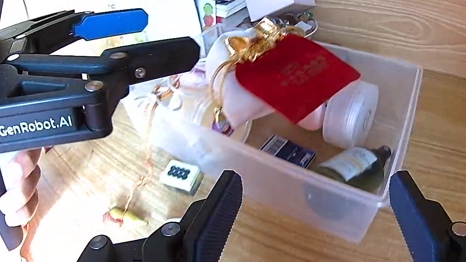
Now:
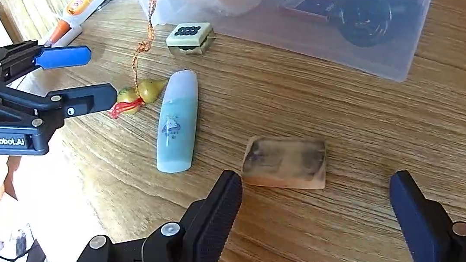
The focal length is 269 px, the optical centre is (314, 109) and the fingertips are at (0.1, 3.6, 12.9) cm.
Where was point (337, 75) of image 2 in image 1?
[304, 233]
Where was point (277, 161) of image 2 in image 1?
out of view
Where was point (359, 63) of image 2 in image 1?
[323, 225]
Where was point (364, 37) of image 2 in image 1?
[327, 214]
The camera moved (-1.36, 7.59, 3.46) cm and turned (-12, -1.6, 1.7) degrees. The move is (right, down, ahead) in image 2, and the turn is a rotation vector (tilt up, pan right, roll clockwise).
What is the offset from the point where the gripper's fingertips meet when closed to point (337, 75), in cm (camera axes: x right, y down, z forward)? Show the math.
Match in image 1: (304, 233)
Lens distortion: too large to triangulate
Depth ≈ 17.2 cm
Right of the camera = (x − centre x) × depth ÷ focal length = (337 − 314) × 17.2 ÷ 269 = 1.5 cm
Down from the camera = (y − centre y) × depth ÷ focal length = (75 − 109) × 17.2 ÷ 269 = -2.2 cm
From the fingertips = (right, down, depth) − fingertips = (1.5, -2.2, 17.2) − (0.1, 3.6, 12.9) = (1.4, -5.8, 4.3) cm
Between the fingers? no
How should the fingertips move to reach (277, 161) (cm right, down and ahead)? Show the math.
Match in image 1: out of view, so can't triangulate
Depth ≈ 12.2 cm
Right of the camera = (x − centre x) × depth ÷ focal length = (277 − 314) × 12.2 ÷ 269 = -1.7 cm
Down from the camera = (y − centre y) × depth ÷ focal length = (161 − 109) × 12.2 ÷ 269 = 2.4 cm
From the fingertips = (right, down, depth) − fingertips = (-1.7, 2.4, 12.2) − (0.1, 3.6, 12.9) = (-1.8, -1.2, -0.7) cm
Between the fingers? maybe
